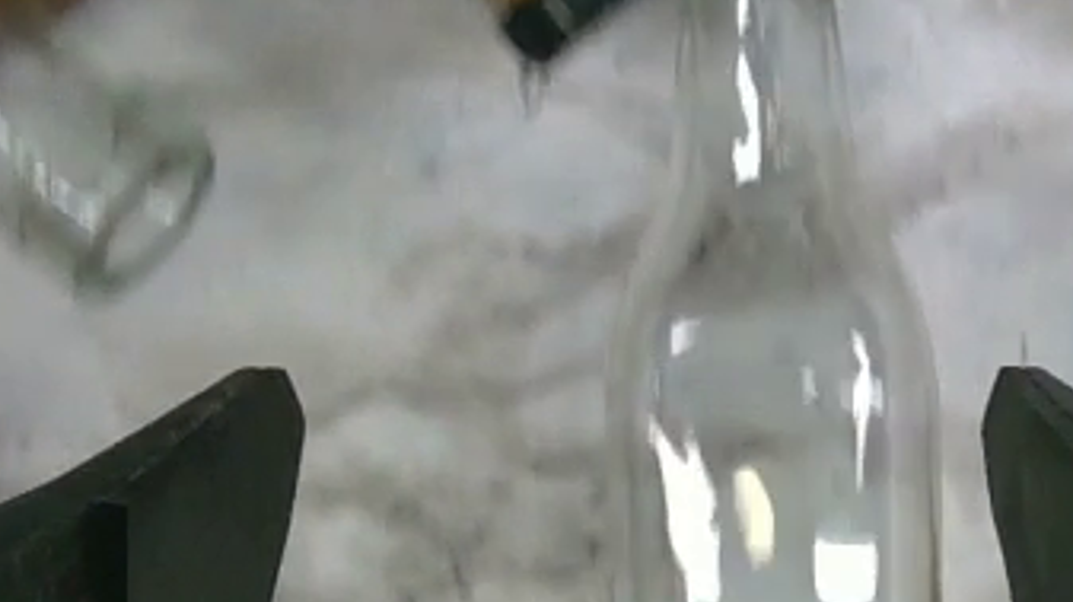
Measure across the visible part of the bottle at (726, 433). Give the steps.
Physical size ≈ 6.3 cm
Endpoints: (613, 436), (934, 428)
Size in the image = √((934 − 613)² + (436 − 428)²) = 321 px
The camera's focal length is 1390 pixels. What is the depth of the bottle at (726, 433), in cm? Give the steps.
Depth = focal length × physical size / size in the image = 1390 × 6.3 / 321 = 27.3 cm
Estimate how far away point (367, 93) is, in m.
0.261
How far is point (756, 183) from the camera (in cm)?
26.2
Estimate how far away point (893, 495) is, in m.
0.272
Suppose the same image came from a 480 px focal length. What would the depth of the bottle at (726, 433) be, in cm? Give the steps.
Depth = focal length × physical size / size in the image = 480 × 6.3 / 321 = 9.4 cm
